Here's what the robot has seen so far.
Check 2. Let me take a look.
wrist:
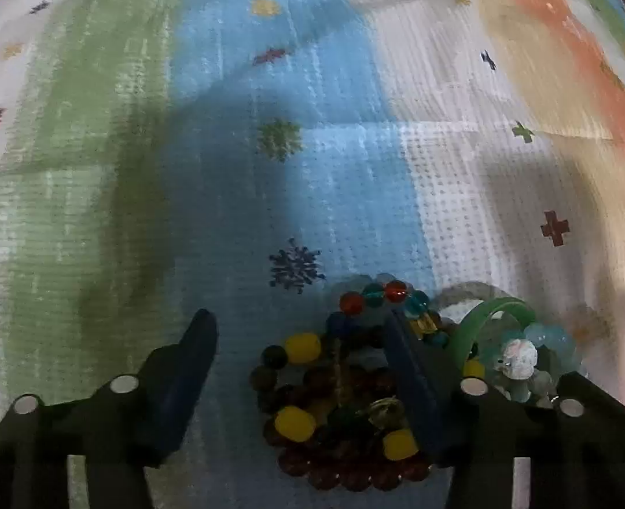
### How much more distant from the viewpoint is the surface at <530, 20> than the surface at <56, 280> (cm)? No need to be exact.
10

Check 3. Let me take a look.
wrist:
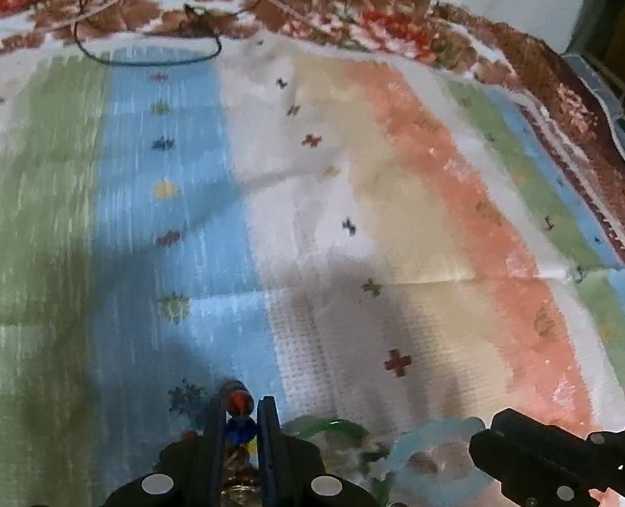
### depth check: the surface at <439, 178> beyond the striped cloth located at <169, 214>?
Yes

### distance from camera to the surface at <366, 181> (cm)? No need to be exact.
37

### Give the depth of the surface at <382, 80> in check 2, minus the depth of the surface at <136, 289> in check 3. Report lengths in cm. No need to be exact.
-6

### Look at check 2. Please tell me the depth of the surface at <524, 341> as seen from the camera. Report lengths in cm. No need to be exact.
12

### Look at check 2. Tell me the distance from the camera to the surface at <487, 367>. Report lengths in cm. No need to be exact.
13

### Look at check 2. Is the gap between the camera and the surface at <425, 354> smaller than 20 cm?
Yes

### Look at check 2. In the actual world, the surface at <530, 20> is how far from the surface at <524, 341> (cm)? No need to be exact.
29

